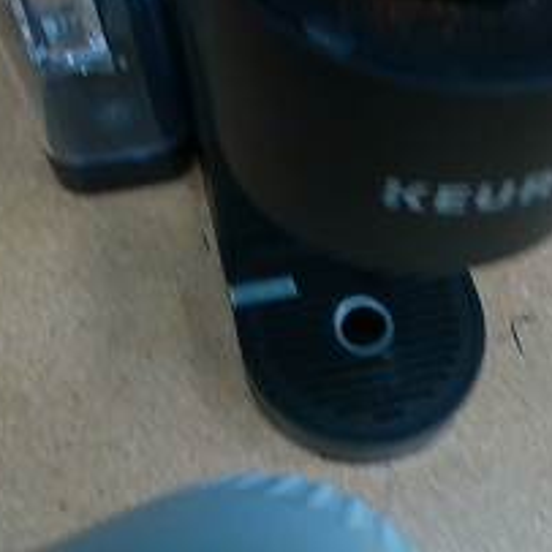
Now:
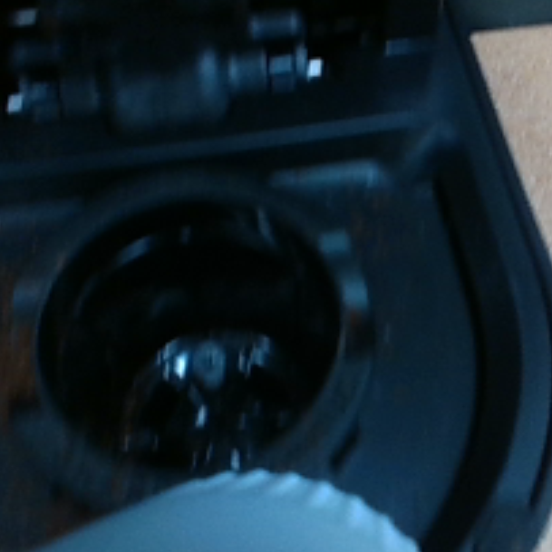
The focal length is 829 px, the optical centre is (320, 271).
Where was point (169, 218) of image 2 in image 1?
out of view
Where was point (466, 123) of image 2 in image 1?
out of view
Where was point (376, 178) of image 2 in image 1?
out of view
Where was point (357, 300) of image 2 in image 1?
out of view
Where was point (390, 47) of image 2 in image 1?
out of view
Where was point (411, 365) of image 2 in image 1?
out of view
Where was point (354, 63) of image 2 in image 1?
out of view
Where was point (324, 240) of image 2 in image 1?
out of view
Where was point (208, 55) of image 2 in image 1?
out of view
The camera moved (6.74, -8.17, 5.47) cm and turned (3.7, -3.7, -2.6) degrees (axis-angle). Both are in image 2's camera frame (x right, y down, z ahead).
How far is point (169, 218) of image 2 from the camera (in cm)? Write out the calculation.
Same point in image 1: out of view, so can't triangulate
Depth ≈ 14.7 cm
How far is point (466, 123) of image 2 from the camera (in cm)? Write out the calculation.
Same point in image 1: out of view, so can't triangulate
Depth ≈ 15.2 cm
